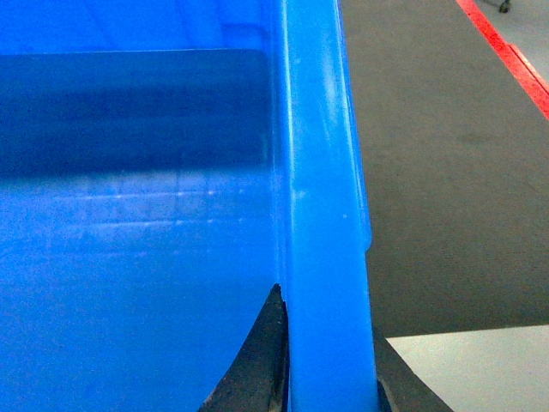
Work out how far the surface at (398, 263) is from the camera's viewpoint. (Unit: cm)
34.4cm
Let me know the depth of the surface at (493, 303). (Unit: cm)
32.3cm
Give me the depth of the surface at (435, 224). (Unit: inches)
14.7in
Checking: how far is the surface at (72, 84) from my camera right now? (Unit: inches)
10.6in
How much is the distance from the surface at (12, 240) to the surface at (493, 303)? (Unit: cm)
40.1cm
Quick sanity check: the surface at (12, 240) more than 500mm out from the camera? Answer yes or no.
no
